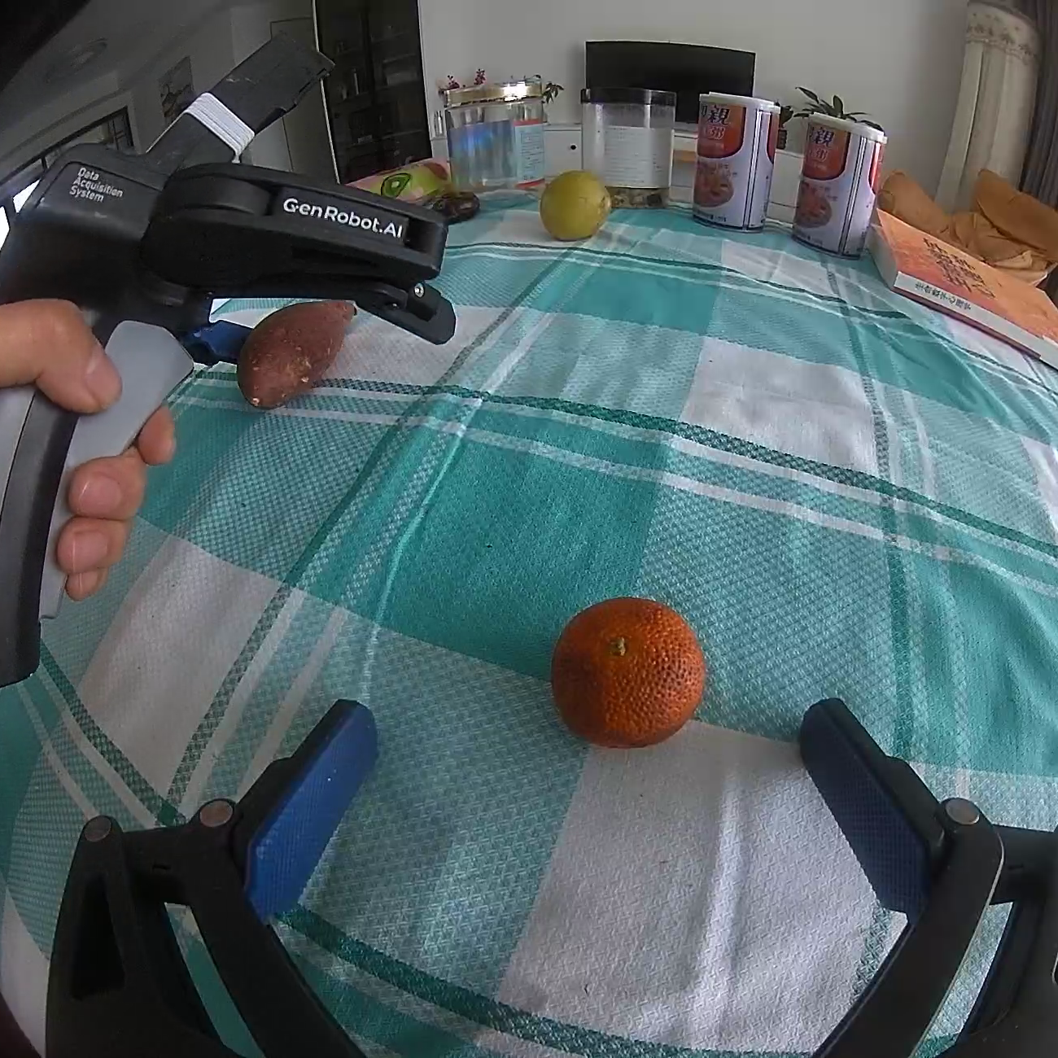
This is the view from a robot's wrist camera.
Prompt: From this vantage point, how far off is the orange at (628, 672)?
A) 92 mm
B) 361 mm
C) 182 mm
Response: A) 92 mm

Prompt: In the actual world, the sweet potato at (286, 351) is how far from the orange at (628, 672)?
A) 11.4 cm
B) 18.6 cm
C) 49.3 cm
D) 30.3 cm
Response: B) 18.6 cm

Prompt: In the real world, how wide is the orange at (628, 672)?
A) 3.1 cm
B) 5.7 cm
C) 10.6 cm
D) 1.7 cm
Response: A) 3.1 cm

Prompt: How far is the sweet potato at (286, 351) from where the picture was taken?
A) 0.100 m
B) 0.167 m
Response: B) 0.167 m

